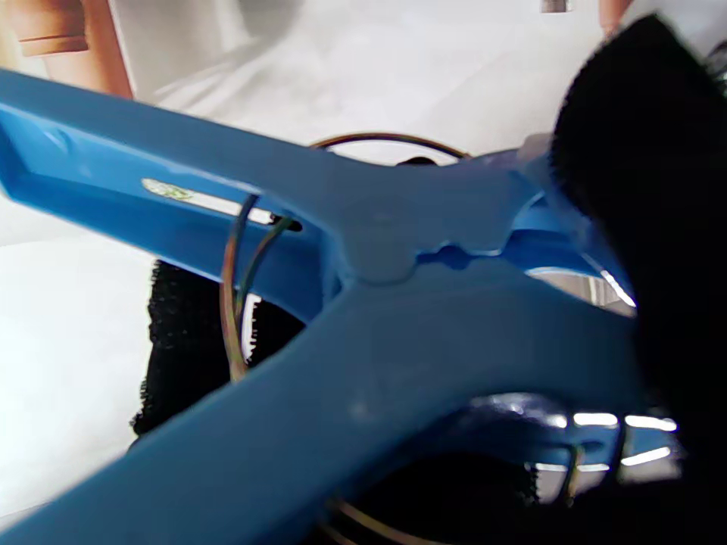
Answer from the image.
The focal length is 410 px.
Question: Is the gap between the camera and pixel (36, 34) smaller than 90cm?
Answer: Yes

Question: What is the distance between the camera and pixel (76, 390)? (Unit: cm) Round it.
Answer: 56cm

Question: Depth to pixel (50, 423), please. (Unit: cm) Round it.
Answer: 56cm

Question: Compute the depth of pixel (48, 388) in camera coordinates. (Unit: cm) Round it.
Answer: 55cm

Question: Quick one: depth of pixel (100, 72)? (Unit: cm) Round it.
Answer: 49cm

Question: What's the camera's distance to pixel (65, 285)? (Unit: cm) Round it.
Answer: 54cm

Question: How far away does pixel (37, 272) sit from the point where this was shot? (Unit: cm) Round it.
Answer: 53cm

